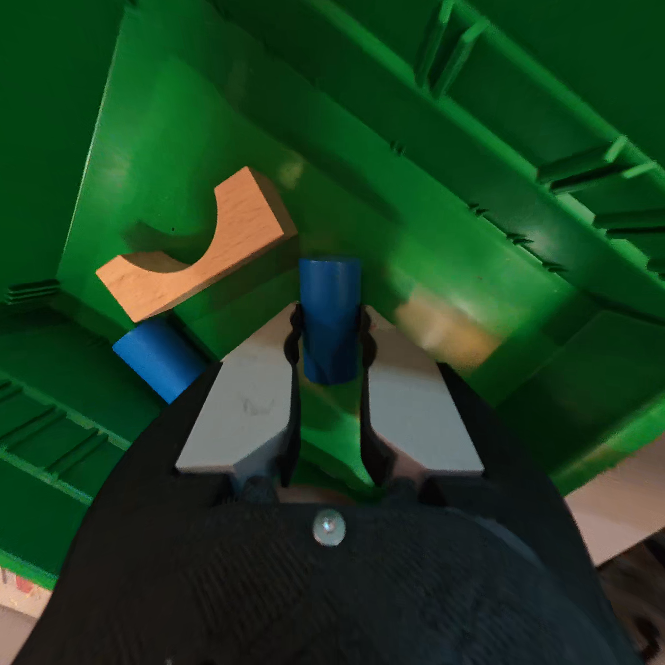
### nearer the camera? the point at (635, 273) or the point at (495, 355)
The point at (635, 273) sits closer.

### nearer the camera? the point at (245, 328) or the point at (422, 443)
The point at (422, 443) sits closer.

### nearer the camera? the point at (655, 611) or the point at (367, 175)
The point at (367, 175) sits closer.

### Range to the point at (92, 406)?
146 mm, roughly.

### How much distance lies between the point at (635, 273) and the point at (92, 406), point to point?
Close to 243 mm.

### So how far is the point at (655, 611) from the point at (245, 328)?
2311 mm

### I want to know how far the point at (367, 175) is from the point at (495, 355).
~117 mm

